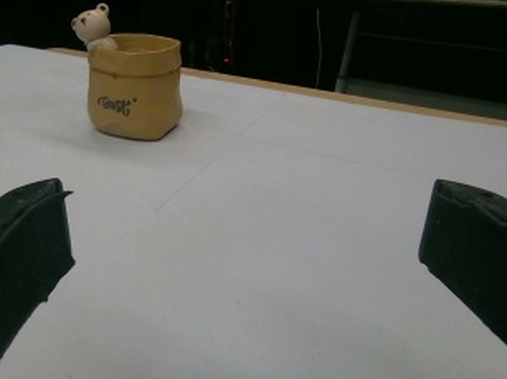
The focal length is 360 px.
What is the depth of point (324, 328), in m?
0.160
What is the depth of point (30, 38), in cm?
141.4
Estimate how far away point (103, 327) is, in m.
0.158
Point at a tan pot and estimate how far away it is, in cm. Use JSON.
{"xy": [136, 106], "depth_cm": 29.7}
